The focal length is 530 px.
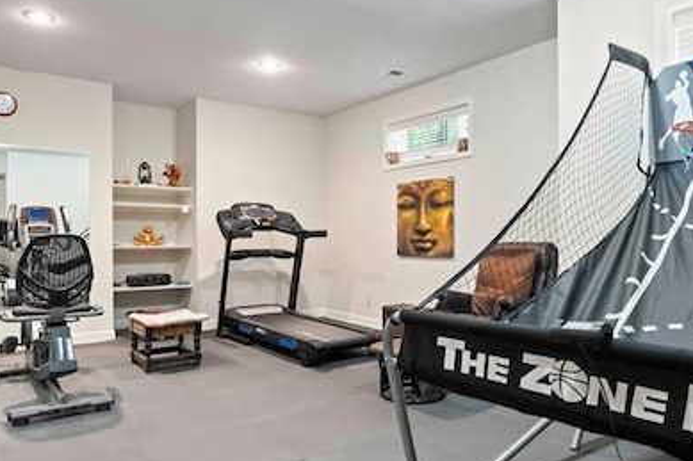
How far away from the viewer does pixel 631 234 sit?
8.47 feet

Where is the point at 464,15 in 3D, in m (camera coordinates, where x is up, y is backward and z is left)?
(1.78, -4.38, -0.97)

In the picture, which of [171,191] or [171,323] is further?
[171,191]

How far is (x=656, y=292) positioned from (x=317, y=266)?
5831 mm

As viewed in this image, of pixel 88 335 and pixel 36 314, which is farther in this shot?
pixel 88 335

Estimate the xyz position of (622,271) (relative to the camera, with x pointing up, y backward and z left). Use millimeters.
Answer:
(-182, -2414, -1236)

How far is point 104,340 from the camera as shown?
6.01 m

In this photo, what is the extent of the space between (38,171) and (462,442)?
5127 millimetres

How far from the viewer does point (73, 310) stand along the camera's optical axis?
12.6 ft

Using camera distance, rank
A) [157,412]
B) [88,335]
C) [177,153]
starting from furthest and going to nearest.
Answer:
[177,153] → [88,335] → [157,412]

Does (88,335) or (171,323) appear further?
(88,335)

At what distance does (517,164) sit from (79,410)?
4330 mm

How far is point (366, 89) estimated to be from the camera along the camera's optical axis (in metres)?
6.59

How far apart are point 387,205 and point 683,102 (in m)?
4.07

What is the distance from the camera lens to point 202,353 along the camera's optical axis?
537cm

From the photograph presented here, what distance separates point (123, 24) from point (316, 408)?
353 centimetres

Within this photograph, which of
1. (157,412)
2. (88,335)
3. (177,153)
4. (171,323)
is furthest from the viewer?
(177,153)

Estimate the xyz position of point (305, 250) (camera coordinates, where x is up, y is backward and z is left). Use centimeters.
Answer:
(-28, -771, 60)

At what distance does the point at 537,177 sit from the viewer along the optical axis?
199 inches

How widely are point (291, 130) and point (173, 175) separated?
5.88ft

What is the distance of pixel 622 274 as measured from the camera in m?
2.40

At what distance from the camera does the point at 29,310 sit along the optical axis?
3.80m

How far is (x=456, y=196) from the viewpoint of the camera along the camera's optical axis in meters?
5.89
